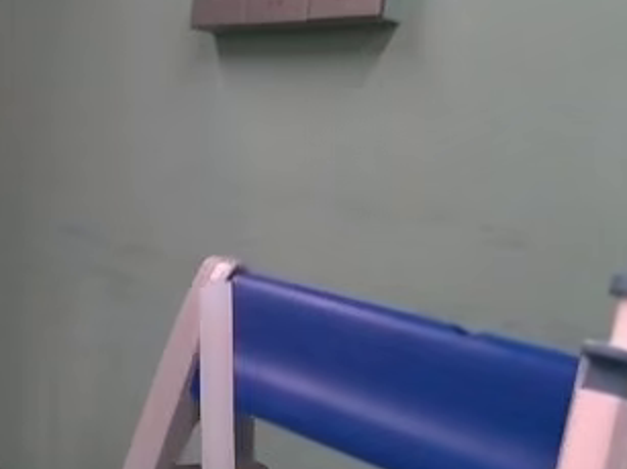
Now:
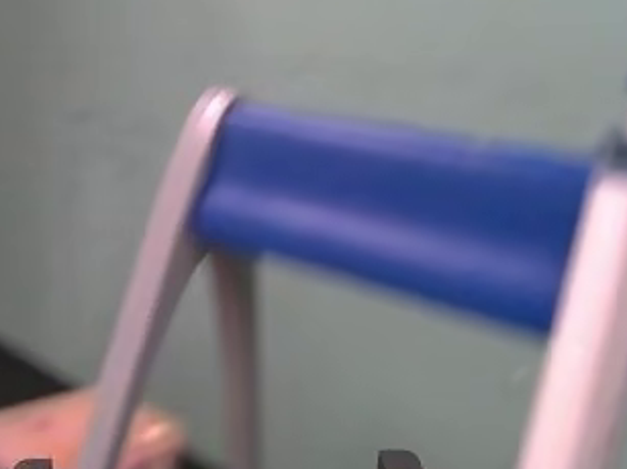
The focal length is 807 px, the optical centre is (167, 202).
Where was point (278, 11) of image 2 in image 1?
[269, 148]
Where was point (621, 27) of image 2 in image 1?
[592, 188]
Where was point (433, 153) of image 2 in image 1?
[428, 341]
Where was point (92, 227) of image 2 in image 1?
[78, 343]
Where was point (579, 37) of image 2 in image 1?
[553, 195]
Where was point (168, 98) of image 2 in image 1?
[159, 223]
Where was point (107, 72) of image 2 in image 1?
[99, 192]
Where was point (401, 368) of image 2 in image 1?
out of view
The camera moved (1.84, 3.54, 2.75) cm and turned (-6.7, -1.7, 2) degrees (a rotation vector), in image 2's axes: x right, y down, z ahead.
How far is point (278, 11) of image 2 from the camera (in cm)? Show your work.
Same point in image 1: (269, 148)
Lens distortion: small
Without the rotation = (269, 148) rotated by (6.7, 1.7, -2) degrees = (292, 48)
Shift in y = 48 - 11 = 37 px
Pixels from centre = 48 - 202 = -154 px
Depth = (focal length * move down - pixels from centre * move ahead) / shift = (807 * 3.54 - (-154) * 2.75) / 37 = (2856.78 - (-423.5)) / 37 = 3280.28 / 37 = 88.7 cm
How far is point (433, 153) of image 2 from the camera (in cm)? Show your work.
Same point in image 1: (428, 341)
Lens distortion: small
Without the rotation = (428, 341) rotated by (6.7, 1.7, -2) degrees = (454, 237)
Shift in y = 237 - 153 = 84 px
Pixels from centre = 237 - 202 = 35 px
Depth = (focal length * move down - pixels from centre * move ahead) / shift = (807 * 3.54 - 35 * 2.75) / 84 = (2856.78 - 96.25) / 84 = 2760.53 / 84 = 32.9 cm
